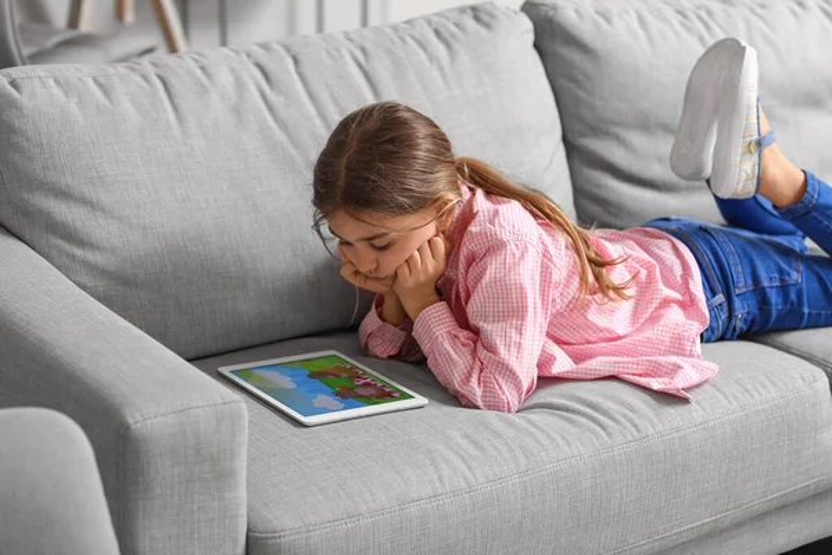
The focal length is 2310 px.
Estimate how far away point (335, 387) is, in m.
2.88
